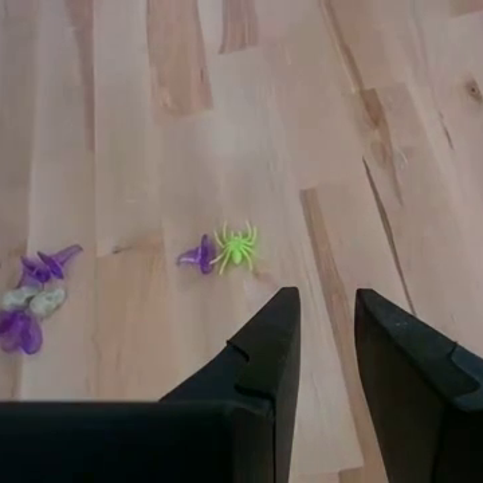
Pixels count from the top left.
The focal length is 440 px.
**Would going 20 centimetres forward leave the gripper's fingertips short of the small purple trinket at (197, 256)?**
nope

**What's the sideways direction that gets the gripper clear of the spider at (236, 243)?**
right

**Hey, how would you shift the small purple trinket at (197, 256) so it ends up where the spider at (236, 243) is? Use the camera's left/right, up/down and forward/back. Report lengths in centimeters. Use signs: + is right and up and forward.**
(2, 1, 0)

